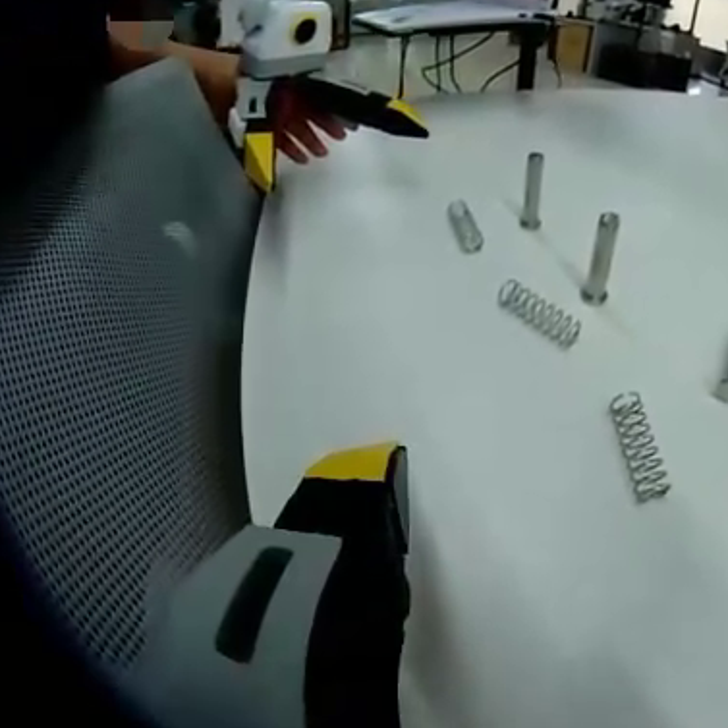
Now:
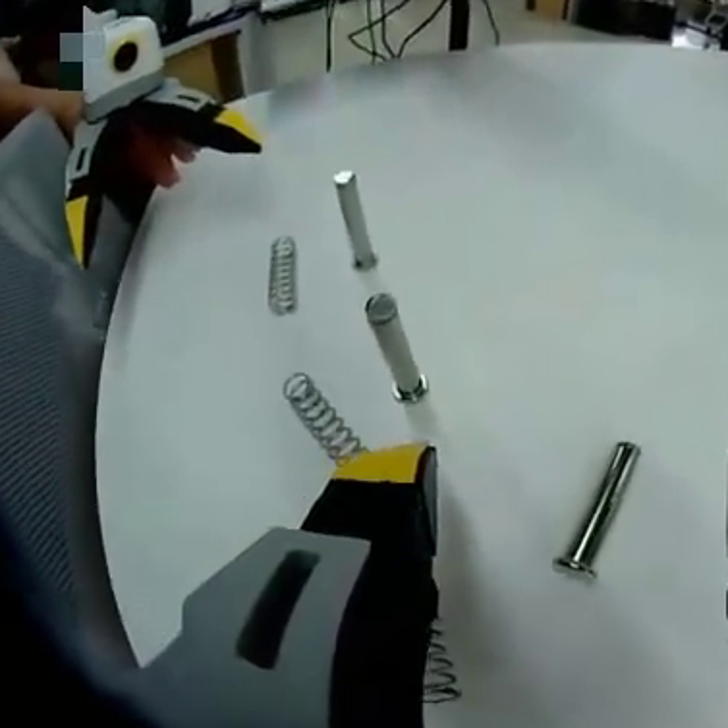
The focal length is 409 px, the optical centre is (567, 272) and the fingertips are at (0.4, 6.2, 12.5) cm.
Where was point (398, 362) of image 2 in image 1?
[602, 264]
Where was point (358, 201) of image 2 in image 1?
[540, 173]
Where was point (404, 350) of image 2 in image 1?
[609, 255]
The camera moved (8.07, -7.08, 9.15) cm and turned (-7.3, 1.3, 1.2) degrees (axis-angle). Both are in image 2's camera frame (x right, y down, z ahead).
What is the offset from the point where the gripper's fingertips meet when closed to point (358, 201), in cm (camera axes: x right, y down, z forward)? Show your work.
In image 1: (540, 173)
Lens distortion: too large to triangulate
Depth ≈ 19.2 cm
Right of the camera ≈ -11.0 cm
Down from the camera ≈ -3.7 cm
Offset = (right, down, depth) - fingertips = (-11.0, -3.7, 19.2) - (0.4, 6.2, 12.5) = (-11.4, -9.9, 6.7) cm
Would closing now pinch that exact spot? no
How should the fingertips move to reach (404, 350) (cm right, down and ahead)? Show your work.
In image 1: (609, 255)
Lens distortion: small
Without the rotation = (609, 255) rotated by (7.3, -1.3, -1.2) degrees = (599, 202)
Disparity in x = 599 - 404 = 195 px
Pixels from centre = 599 - 567 = 32 px
Depth = (focal length × move right - pixels from centre × move ahead) / disparity = (409 × 8.07 - 32 × 9.15) / 195 = (3300.63 - 292.8) / 195 = 3007.83 / 195 = 15.4 cm
Right of the camera ≈ -6.6 cm
Down from the camera ≈ 3.2 cm
Offset = (right, down, depth) - fingertips = (-6.6, 3.2, 15.4) - (0.4, 6.2, 12.5) = (-7.0, -3.0, 2.9) cm
Would closing now pinch that exact spot? no
